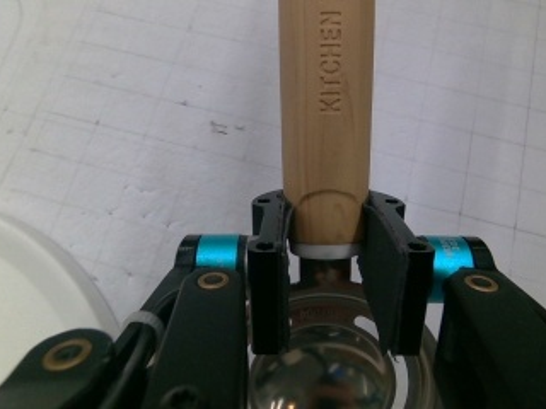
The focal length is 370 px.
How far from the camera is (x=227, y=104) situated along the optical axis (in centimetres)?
17.2

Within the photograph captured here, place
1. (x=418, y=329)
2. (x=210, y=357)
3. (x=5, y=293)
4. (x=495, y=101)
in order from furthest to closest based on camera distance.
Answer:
(x=495, y=101), (x=5, y=293), (x=418, y=329), (x=210, y=357)

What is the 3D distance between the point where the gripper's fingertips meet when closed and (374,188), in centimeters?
5.6

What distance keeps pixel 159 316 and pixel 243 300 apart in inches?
0.64

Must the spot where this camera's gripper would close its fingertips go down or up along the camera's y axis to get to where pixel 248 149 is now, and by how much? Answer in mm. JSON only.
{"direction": "up", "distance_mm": 32}

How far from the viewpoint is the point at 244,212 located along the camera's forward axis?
0.519 ft

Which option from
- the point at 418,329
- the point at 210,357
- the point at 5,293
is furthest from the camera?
the point at 5,293

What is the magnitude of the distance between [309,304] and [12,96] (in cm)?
17.4

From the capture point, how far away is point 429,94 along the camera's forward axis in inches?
6.65

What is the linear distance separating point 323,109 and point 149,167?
4.07 inches

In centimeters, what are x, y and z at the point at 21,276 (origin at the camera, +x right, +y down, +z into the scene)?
(-9.6, 2.8, 14.5)

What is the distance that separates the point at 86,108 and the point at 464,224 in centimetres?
17.7

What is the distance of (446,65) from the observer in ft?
0.566

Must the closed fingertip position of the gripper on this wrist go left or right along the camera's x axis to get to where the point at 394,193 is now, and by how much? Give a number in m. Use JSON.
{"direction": "right", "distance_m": 0.038}

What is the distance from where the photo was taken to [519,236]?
15.1 cm

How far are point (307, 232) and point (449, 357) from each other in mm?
41

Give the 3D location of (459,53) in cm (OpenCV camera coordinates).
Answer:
(9.0, -7.3, 17.4)

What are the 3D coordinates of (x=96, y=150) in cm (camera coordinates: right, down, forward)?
(-7.9, -2.4, 16.8)

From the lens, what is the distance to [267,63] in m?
0.176

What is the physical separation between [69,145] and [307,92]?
13.1cm

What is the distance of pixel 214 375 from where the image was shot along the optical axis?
49mm

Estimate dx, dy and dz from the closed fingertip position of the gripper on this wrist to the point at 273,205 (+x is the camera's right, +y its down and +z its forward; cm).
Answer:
(-1.4, -0.7, -2.0)

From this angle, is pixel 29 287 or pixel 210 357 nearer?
pixel 210 357

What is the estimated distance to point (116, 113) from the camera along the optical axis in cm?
17.3

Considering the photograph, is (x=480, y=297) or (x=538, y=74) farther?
(x=538, y=74)

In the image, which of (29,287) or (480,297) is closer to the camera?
(480,297)

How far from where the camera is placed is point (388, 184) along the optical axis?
158 millimetres
